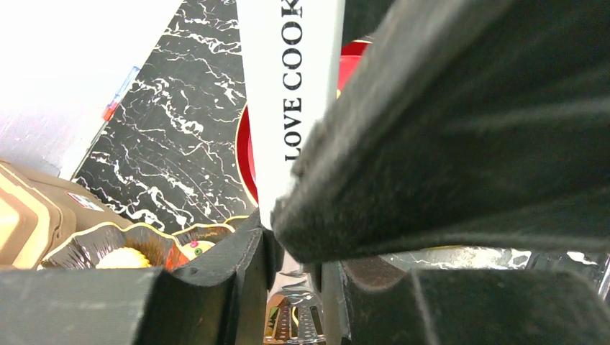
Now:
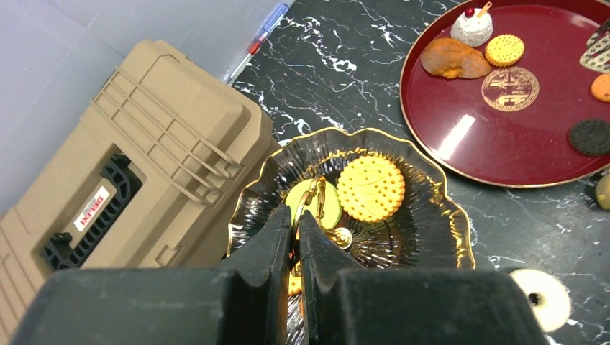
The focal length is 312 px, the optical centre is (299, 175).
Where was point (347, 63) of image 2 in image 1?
[194, 124]
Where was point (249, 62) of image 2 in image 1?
[104, 130]
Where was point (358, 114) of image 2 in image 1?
[206, 177]
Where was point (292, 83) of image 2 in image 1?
[145, 149]
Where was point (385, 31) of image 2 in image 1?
[227, 88]
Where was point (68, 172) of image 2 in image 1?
out of view
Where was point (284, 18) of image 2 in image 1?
[135, 81]
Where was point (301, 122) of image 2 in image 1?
[155, 190]
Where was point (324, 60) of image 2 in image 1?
[173, 122]
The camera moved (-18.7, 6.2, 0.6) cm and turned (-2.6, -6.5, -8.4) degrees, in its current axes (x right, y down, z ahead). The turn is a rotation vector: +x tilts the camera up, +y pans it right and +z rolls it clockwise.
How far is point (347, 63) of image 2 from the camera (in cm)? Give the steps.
Same point in image 1: (194, 124)
Lens distortion: small
Corrected for the turn = (194, 124) rotated by (2.6, 6.5, 8.4) degrees = (241, 99)
Shift in x = 241 - 347 = -106 px
Pixels from centre = 241 - 299 = -58 px
Depth = (focal length × move right - pixels from centre × move ahead) / shift = (312 × (-18.7) - (-58) × 0.6) / (-106) = (-5834.4 - (-34.8)) / (-106) = -5799.6 / (-106) = 54.7 cm
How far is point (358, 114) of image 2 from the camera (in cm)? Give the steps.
Same point in image 1: (206, 177)
Lens distortion: small
Corrected for the turn = (206, 177) rotated by (2.6, 6.5, 8.4) degrees = (245, 152)
Shift in x = 245 - 358 = -113 px
Pixels from centre = 245 - 299 = -54 px
Depth = (focal length × move right - pixels from centre × move ahead) / shift = (312 × (-18.7) - (-54) × 0.6) / (-113) = (-5834.4 - (-32.4)) / (-113) = -5802 / (-113) = 51.3 cm
